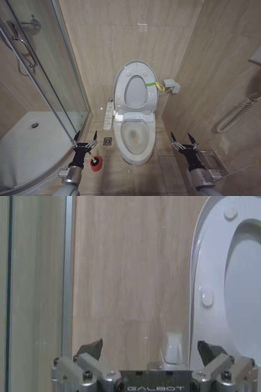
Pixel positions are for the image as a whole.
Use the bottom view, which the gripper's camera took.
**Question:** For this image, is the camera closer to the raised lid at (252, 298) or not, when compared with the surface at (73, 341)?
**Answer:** yep

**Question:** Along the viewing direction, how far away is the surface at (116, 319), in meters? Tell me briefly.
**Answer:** Maybe 0.836 m.

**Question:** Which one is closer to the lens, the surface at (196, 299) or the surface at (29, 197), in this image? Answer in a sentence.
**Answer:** The surface at (196, 299) is closer to the camera.

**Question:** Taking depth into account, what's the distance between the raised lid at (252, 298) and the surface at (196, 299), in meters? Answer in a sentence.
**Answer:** It comes to 0.197 m.

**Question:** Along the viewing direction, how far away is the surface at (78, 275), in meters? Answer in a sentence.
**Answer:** I'd estimate 0.833 m.

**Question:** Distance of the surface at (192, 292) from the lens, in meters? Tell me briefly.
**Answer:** About 0.519 m from the camera.

